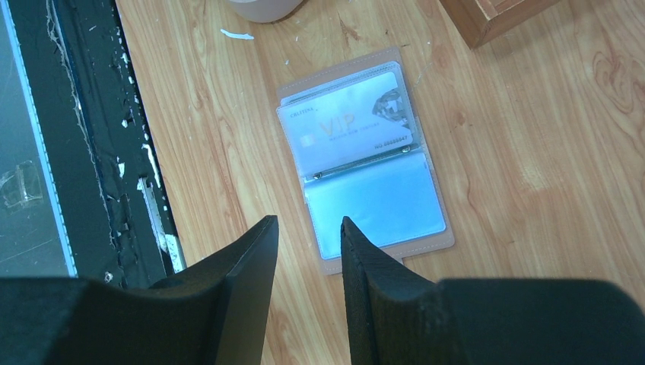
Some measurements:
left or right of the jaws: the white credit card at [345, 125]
right
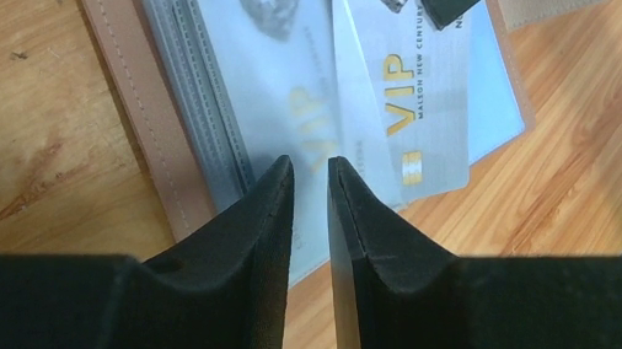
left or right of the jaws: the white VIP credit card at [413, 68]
right
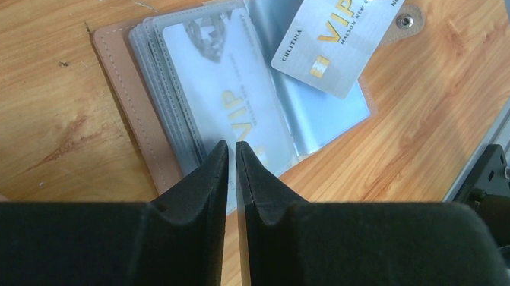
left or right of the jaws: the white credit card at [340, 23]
right
